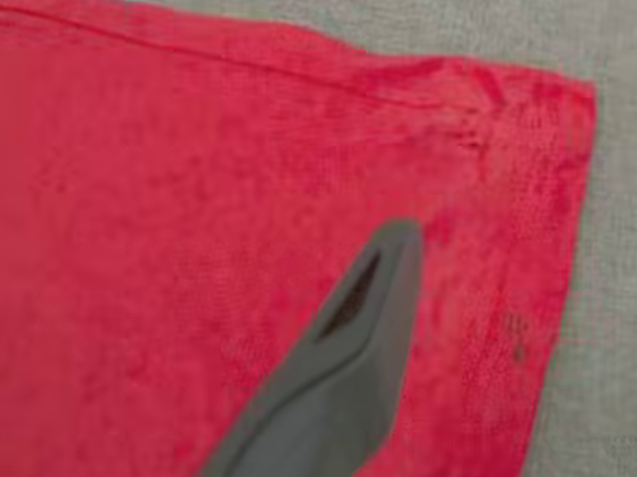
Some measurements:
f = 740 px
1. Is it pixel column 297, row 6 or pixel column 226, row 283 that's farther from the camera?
Pixel column 297, row 6.
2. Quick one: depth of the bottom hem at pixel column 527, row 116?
8.2 inches.
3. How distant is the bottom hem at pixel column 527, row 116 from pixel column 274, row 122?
2.9 inches.
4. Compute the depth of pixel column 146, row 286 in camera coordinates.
8.4 inches.
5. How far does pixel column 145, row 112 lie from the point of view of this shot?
9.2 inches.
